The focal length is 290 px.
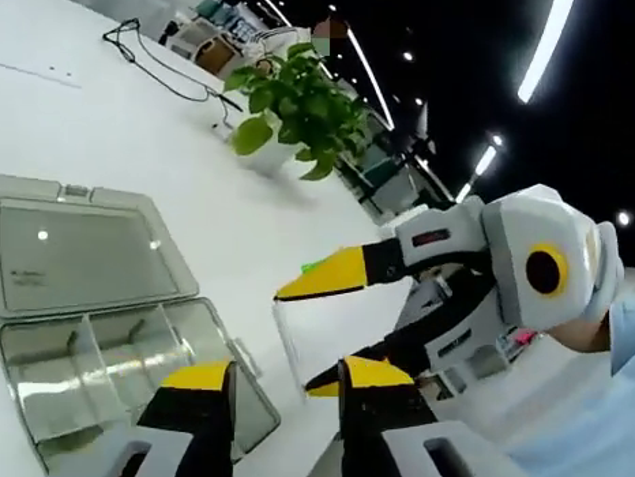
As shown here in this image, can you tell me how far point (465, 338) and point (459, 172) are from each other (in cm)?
552.9

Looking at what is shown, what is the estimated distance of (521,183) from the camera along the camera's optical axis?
370.0cm

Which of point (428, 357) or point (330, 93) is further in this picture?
point (330, 93)

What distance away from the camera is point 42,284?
0.361 feet

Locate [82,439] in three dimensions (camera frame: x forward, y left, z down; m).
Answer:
(0.092, 0.131, 0.120)

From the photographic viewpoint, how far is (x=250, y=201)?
51.1 centimetres

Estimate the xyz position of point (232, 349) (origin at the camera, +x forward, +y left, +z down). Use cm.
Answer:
(19.8, 6.2, 8.4)

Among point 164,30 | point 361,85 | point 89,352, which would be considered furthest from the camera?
point 361,85

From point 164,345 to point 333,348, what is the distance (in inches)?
10.91

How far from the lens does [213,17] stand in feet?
8.27

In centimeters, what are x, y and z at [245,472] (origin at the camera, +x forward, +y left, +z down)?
(16.8, 5.0, 18.8)

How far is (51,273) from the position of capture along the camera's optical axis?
11.9cm

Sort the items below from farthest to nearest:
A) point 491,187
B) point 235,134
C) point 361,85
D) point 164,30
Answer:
1. point 361,85
2. point 491,187
3. point 164,30
4. point 235,134

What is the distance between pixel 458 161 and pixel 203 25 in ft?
15.13

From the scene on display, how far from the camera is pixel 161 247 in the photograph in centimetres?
22.2

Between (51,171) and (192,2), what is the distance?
11.944 feet

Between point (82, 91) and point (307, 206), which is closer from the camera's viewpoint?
point (82, 91)

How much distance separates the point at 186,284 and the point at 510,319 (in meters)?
0.23

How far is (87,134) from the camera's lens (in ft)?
0.81

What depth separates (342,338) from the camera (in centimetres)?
45.9

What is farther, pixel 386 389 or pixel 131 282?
pixel 131 282

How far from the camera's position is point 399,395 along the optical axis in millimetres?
80

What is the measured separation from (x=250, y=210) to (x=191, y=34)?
2519mm
